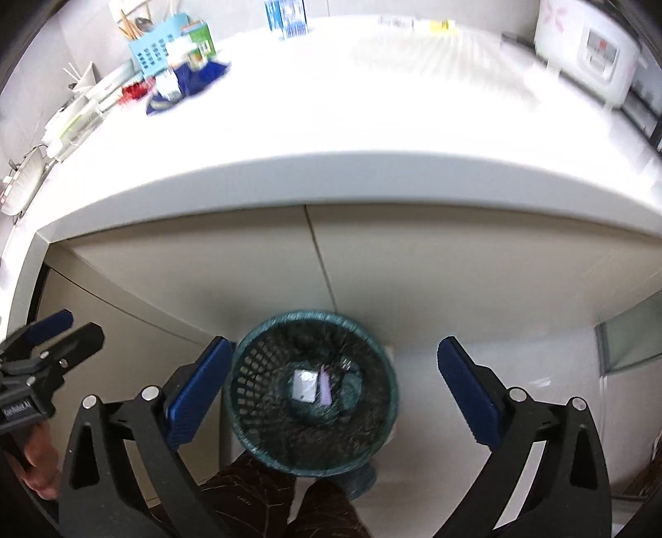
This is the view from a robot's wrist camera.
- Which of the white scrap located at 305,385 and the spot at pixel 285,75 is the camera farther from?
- Probably the white scrap located at 305,385.
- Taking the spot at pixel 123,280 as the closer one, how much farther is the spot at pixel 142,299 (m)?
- Depth difference is 0.098 meters.
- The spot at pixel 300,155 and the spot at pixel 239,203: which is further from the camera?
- It's the spot at pixel 239,203.
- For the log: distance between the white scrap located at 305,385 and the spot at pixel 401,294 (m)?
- My estimate is 0.398 meters.
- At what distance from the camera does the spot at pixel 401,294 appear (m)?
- That's 0.324 meters.
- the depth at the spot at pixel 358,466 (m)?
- Close to 0.300 meters.
